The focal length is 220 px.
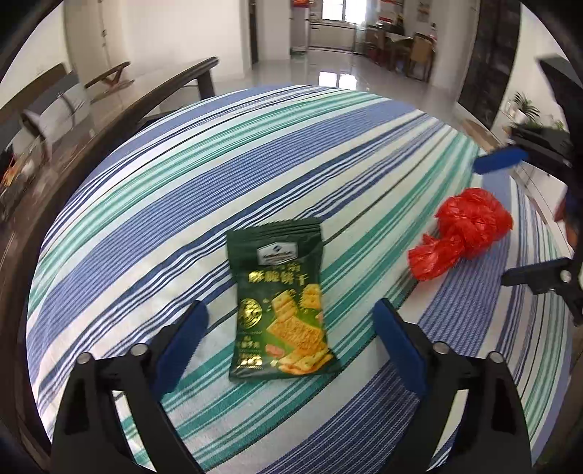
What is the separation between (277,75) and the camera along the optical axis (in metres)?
1.940

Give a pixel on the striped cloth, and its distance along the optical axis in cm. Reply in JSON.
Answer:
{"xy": [182, 182], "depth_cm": 18.8}

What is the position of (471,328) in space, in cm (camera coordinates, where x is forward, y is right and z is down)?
(10.8, 12.3, 5.7)

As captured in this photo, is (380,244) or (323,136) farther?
(323,136)

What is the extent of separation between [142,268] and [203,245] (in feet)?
0.166

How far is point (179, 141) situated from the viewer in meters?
0.236

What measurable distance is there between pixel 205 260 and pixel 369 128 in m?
0.252

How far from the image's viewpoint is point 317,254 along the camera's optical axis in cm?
12.2

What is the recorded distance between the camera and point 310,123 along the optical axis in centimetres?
25.2

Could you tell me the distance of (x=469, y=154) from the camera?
24.2 centimetres

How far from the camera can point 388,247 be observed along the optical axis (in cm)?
14.7

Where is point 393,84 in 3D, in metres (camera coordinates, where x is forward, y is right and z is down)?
(2.063, 1.291, -2.012)

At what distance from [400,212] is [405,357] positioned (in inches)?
4.94

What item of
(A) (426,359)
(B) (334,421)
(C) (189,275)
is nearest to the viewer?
(A) (426,359)

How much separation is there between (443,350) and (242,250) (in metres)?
0.106

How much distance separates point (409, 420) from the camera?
0.081 metres

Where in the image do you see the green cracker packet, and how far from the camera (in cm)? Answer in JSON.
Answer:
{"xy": [280, 310], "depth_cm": 10.8}

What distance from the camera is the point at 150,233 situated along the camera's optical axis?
15.4cm

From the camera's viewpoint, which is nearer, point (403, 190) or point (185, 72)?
point (403, 190)
